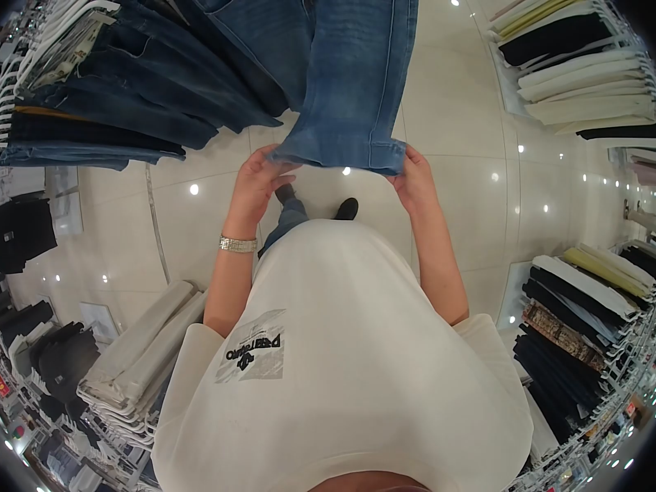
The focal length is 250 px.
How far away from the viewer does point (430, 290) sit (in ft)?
1.40

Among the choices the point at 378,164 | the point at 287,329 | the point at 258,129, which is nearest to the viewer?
the point at 287,329

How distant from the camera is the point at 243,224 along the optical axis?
39.6cm

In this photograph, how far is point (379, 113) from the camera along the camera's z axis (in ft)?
2.01

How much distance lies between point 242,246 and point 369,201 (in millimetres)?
1197

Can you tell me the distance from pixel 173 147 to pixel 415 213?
115.9 cm

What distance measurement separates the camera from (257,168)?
0.41 meters

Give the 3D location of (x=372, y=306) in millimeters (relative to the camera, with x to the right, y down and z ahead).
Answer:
(52, 69, 280)

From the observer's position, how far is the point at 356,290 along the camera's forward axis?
11.83 inches

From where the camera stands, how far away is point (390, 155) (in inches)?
14.96

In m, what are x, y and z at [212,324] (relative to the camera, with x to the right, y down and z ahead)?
(-0.194, 0.134, 0.379)

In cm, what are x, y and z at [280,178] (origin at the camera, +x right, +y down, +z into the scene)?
(-8.7, -12.3, 44.5)

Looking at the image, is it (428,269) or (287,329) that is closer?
(287,329)

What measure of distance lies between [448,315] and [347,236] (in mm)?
238

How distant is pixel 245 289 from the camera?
41.0 cm

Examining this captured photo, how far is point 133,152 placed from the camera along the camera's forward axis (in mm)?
847

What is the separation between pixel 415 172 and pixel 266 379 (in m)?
0.37

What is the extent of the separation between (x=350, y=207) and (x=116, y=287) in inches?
79.03

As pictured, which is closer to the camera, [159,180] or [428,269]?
[428,269]

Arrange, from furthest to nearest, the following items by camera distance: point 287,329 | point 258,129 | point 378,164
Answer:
1. point 258,129
2. point 378,164
3. point 287,329

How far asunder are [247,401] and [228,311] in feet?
0.73

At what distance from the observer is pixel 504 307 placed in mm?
1629
